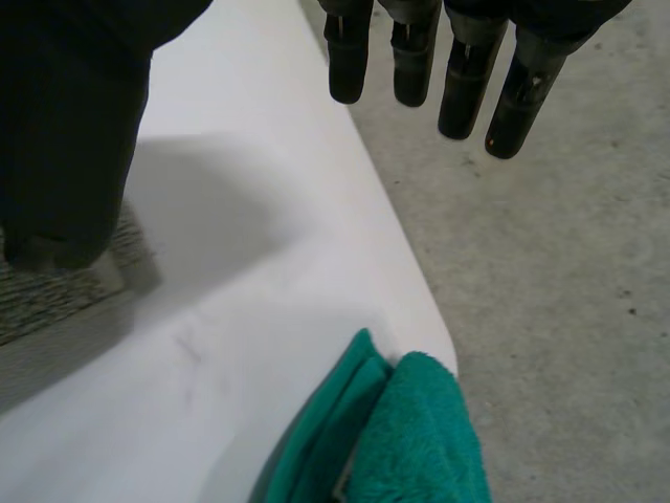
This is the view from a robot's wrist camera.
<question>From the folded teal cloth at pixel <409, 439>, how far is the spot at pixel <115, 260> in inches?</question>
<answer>5.9 inches</answer>
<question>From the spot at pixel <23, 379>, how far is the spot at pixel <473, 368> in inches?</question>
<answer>21.1 inches</answer>
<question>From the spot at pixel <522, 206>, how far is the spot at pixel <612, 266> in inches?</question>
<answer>4.7 inches</answer>
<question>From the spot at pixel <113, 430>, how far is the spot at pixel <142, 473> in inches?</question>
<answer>0.8 inches</answer>
